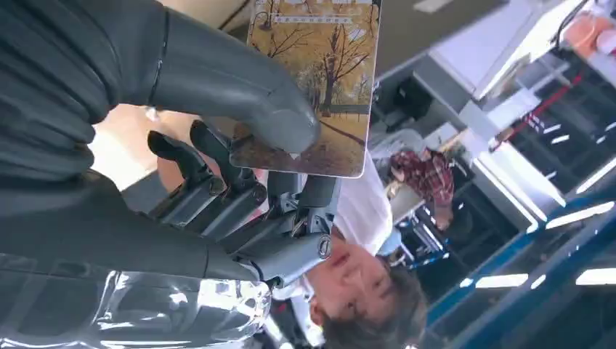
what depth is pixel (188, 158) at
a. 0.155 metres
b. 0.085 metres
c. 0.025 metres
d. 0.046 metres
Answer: a.
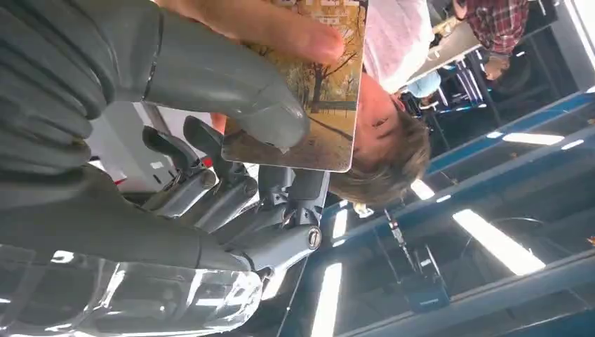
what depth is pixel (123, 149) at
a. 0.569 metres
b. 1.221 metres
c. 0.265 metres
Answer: b.
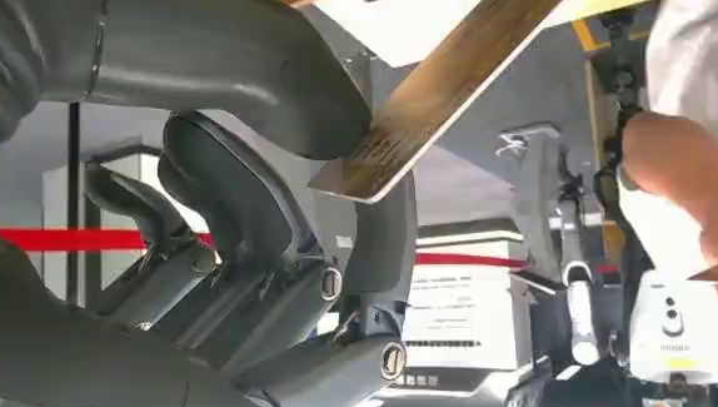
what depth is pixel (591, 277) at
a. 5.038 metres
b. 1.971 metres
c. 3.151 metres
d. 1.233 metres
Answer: b.
